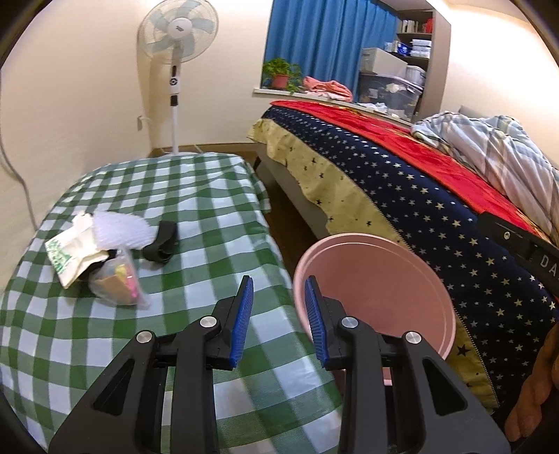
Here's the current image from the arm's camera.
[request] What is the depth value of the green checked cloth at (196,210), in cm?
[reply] 31.9
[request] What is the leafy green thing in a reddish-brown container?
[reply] It is a potted plant.
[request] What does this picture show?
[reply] A gripper with black fingers reaches into a room where small cloths lie on a checked surface next to a round pink tub.
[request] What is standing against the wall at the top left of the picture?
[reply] A white fan
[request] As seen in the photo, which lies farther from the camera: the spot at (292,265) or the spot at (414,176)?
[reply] spot at (292,265)
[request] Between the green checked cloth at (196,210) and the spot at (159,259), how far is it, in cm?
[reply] 11.4
